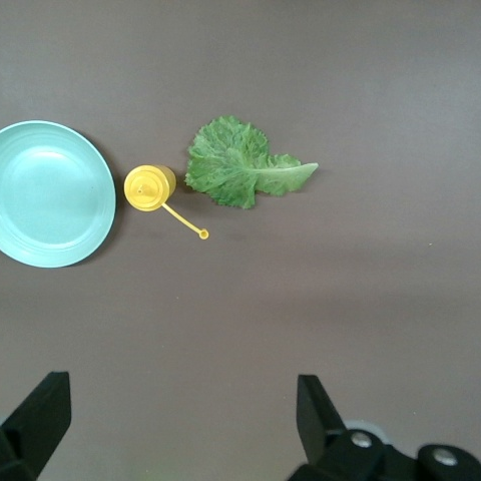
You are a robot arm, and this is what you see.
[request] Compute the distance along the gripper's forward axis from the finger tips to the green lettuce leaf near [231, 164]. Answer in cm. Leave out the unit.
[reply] 37.6
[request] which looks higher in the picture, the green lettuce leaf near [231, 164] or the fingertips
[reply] the green lettuce leaf near [231, 164]
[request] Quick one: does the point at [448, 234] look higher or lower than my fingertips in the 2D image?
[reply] higher
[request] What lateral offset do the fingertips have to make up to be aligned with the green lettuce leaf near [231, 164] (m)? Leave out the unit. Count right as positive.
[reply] +0.040
